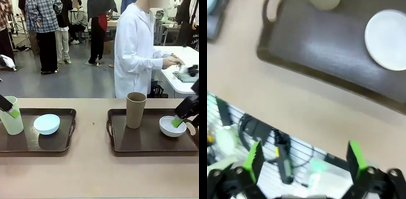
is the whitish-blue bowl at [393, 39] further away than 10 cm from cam Yes.
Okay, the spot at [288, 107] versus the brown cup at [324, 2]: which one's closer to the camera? The brown cup at [324, 2].
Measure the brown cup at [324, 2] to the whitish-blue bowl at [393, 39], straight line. 17.0 cm.
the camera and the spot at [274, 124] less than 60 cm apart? Yes.
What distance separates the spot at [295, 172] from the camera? 57.4 cm.
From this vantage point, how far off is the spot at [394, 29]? 26.6 cm.
